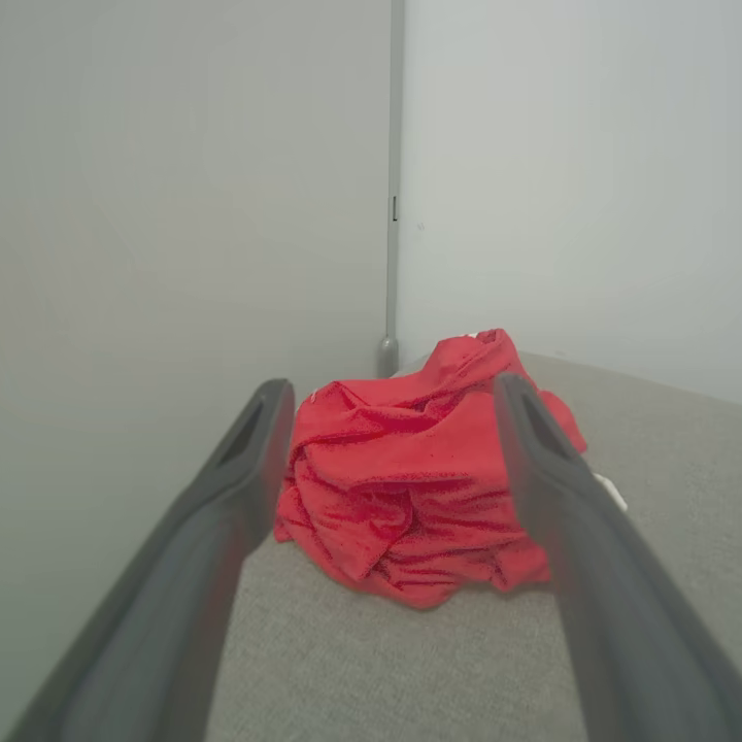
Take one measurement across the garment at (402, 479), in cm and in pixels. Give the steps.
Real size ≈ 14.6 cm
Edges: (391, 378), (417, 607)
Size in the image = √((417 - 391)² + (607 - 378)²) = 230 px
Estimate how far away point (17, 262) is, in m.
0.346
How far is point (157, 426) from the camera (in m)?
0.480
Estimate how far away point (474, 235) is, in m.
0.730
